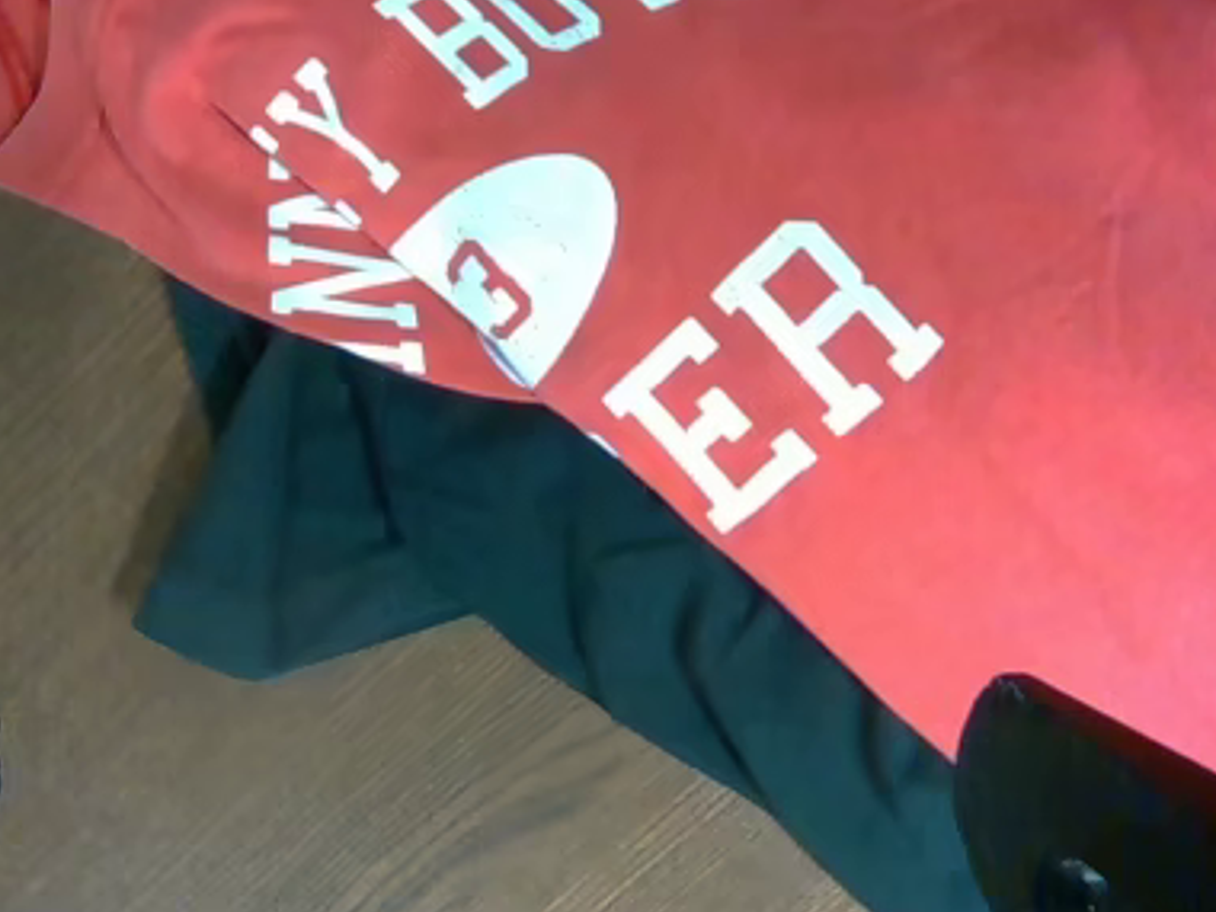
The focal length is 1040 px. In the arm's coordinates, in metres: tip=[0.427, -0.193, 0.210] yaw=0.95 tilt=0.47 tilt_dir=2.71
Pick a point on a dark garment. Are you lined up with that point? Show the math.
Dark garment: at (484, 539)
Spot straight below the gripper: (546, 484)
Gap right in the picture ≈ -0.018 m
Gap up in the picture ≈ -0.016 m
Picture right, in the arm's axes = (cos(yaw), sin(yaw)) = (cos(0.95), sin(0.95)) = (0.582, 0.813)
Picture up, in the arm's axes = (-sin(yaw), cos(yaw)) = (-0.813, 0.582)
Move = gap right × picture right + gap up × picture up = -0.018 × (0.582, 0.813) + (-0.016) × (-0.813, 0.582) = (0.003, -0.024) m
Goal = tip + move = (0.427, -0.193) + (0.003, -0.024) = (0.430, -0.217) m
Distance to move = √(0.003² + (-0.024)²) = 0.024 m
Lined up (within 0.02 m)? 0.024 ≥ 0.02, so no
